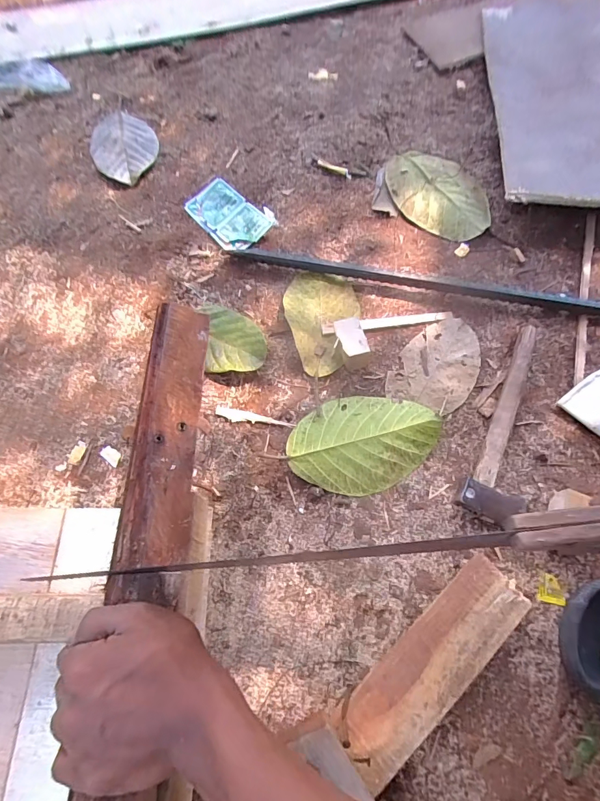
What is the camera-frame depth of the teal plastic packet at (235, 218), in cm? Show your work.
Opposite edges: (204, 187), (258, 241)
Physical size across the line of sight ≈ 12.3 cm
Size in pixels = √((258 - 204)² + (241 - 187)²) = 76 px
Focal length ≈ 390 px
Depth = focal length · physical size / size in pixels = 390 · 12.3 / 76 = 63.1 cm
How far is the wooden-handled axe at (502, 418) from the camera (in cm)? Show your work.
Opposite edges: (536, 329), (467, 510)
Physical size across the line of sight ≈ 23.6 cm
Size in pixels = √((536 - 467)² + (510 - 329)²) = 194 px
Depth = focal length · physical size / size in pixels = 390 · 23.6 / 194 = 47.4 cm
